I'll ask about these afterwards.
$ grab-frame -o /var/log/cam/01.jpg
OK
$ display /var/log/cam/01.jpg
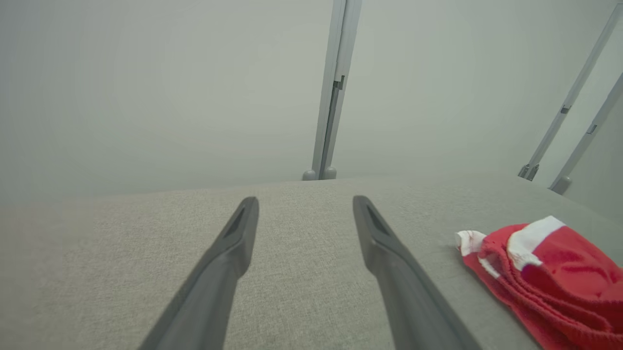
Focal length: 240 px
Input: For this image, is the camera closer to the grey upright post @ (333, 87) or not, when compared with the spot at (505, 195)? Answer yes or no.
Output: No
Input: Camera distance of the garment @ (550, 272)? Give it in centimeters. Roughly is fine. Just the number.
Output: 19
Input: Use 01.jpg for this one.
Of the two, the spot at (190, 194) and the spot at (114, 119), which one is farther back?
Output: spot at (114, 119)
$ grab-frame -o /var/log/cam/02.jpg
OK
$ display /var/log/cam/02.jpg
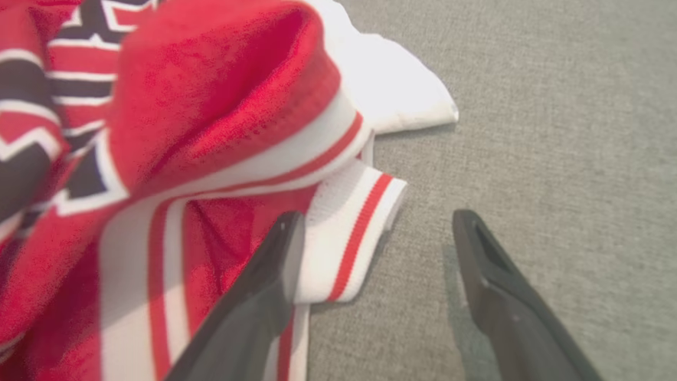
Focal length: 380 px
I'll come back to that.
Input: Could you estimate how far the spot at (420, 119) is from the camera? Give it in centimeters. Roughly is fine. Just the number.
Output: 13
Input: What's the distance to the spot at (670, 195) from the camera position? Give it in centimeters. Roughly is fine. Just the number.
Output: 11
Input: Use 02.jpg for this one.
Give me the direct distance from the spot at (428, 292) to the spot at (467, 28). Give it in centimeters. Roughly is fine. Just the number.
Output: 13
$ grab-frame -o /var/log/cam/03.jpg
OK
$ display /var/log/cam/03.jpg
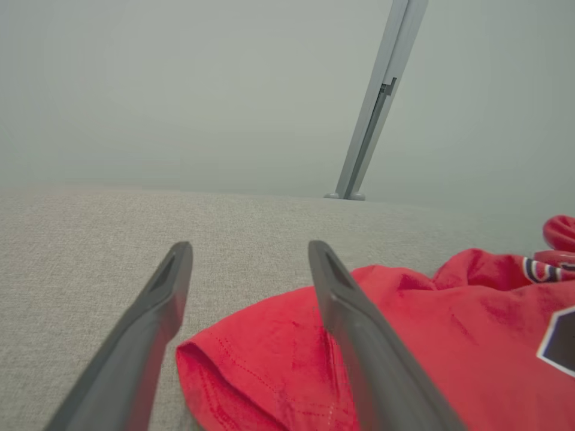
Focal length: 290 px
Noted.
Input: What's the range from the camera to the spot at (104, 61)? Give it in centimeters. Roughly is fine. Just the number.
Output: 50
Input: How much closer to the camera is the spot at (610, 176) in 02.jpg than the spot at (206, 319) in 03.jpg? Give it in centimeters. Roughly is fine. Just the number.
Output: 8
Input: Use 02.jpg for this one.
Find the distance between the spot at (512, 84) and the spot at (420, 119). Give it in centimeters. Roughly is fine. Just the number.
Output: 5
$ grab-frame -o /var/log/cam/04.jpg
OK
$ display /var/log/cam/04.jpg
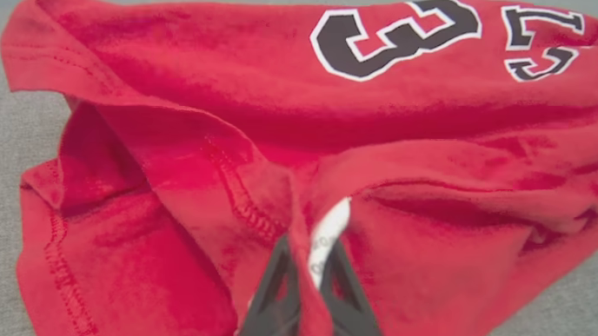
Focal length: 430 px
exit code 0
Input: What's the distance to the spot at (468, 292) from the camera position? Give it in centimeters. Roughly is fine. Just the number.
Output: 14
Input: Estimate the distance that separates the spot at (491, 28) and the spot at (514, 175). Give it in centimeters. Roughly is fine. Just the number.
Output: 8
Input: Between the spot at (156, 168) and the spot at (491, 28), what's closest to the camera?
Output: spot at (156, 168)
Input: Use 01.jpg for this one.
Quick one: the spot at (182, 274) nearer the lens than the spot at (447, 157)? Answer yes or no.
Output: Yes
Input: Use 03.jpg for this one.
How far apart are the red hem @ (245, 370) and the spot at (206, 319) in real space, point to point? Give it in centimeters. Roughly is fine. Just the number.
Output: 5
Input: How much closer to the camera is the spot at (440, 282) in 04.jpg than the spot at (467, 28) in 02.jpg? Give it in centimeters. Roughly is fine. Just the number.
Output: 4
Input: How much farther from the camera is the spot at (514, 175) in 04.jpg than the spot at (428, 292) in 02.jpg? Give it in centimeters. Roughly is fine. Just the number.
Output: 7
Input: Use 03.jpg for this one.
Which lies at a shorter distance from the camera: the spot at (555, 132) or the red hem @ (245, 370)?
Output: red hem @ (245, 370)
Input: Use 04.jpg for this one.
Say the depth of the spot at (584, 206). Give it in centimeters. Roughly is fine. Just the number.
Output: 16
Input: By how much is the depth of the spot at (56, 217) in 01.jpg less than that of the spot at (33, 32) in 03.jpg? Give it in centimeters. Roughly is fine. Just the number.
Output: 19
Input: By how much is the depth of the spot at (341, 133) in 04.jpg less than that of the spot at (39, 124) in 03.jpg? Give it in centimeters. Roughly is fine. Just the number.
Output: 34
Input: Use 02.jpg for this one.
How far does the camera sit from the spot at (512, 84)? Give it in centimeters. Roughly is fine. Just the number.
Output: 14
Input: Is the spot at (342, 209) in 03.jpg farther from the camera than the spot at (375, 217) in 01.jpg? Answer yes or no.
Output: Yes
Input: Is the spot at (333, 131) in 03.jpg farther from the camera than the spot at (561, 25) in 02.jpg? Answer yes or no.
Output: Yes
